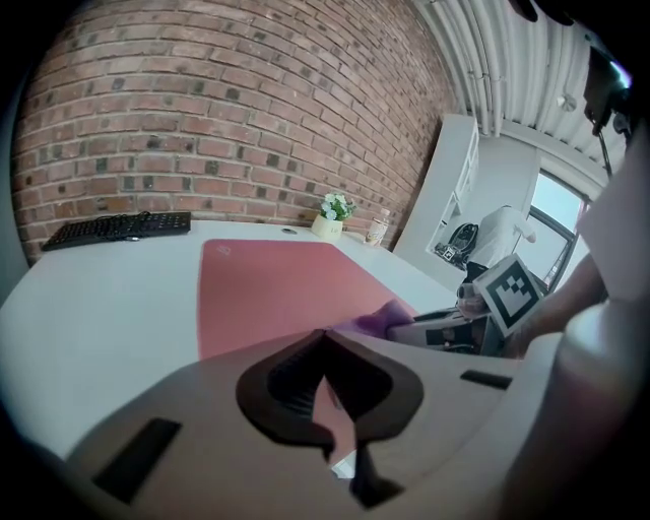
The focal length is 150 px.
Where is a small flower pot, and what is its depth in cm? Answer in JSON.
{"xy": [328, 230], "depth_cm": 58.8}
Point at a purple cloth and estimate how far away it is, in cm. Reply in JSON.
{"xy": [391, 315], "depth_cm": 19.5}
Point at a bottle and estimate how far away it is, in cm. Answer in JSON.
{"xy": [376, 234], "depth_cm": 65.0}
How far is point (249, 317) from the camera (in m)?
0.190
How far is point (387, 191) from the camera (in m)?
0.927
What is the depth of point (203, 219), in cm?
42.3
